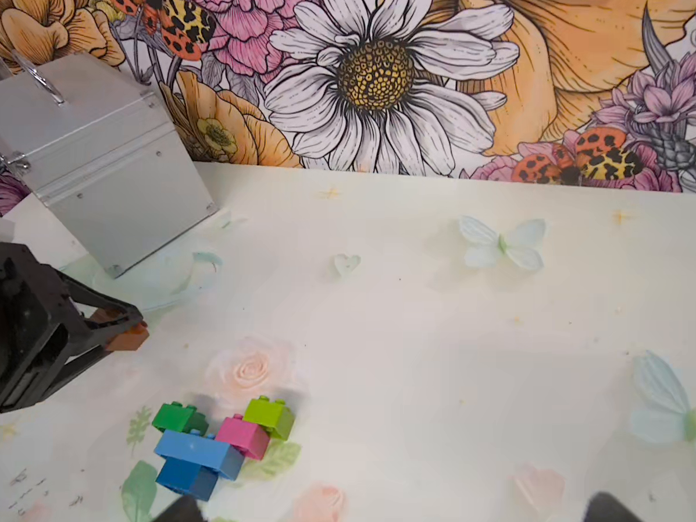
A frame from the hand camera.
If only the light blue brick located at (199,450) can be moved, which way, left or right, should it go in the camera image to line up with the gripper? Right.
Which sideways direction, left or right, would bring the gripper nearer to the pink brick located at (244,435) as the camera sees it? Left.
